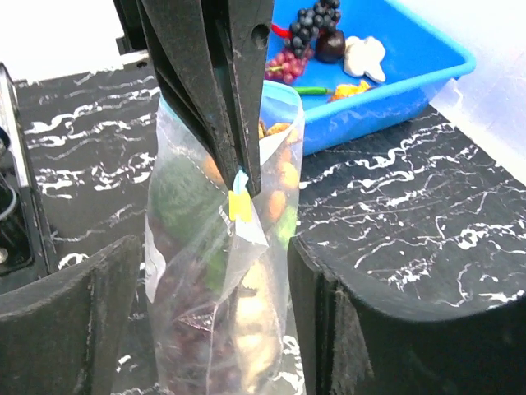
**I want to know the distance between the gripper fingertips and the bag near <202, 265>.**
73 millimeters.

